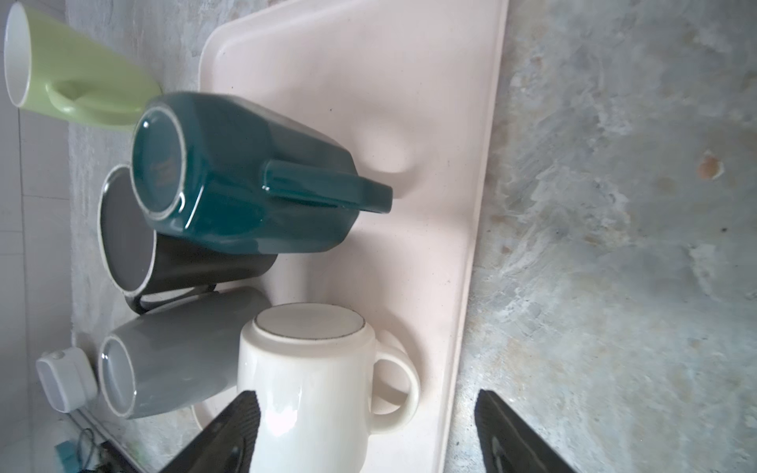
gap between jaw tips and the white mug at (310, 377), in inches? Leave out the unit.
2.0
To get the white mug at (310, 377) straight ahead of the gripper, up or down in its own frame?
down
